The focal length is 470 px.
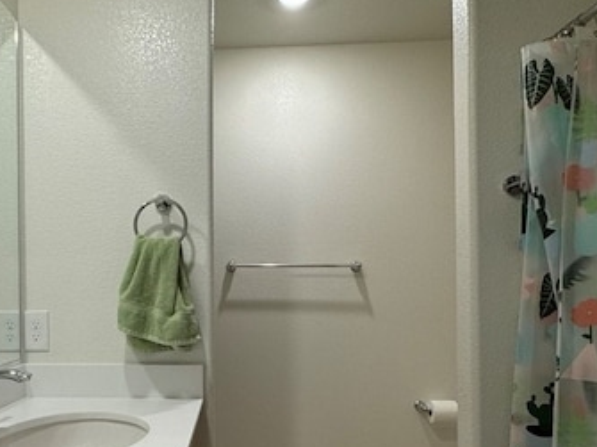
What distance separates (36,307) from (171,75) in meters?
0.85

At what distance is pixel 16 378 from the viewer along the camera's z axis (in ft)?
3.19

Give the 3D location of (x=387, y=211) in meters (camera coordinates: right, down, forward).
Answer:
(0.39, -0.04, 2.39)

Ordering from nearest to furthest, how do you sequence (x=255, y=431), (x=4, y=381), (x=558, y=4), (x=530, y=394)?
(x=4, y=381), (x=530, y=394), (x=558, y=4), (x=255, y=431)

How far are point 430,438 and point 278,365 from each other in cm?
79

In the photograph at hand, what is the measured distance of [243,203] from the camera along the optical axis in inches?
90.4

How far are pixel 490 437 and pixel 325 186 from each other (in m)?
1.31

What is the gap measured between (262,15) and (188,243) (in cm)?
120

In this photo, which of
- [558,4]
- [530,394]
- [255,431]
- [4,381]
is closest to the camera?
[4,381]

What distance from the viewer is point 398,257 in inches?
92.9

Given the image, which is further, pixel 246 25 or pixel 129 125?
pixel 246 25

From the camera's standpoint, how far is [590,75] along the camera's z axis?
141cm

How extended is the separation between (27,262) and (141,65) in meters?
0.73

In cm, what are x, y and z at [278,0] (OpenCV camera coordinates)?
(-11, -88, 211)

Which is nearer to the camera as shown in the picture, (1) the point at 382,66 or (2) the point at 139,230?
(2) the point at 139,230

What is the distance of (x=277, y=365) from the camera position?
2.19 metres

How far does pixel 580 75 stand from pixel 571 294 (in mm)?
547

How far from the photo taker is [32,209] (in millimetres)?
1404

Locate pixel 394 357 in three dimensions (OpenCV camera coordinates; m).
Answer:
(0.43, 0.64, 2.28)

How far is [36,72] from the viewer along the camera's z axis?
1477 millimetres

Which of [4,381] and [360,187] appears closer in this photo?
[4,381]

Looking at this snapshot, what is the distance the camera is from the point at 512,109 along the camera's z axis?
1537 millimetres

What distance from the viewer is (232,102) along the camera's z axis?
2363 millimetres
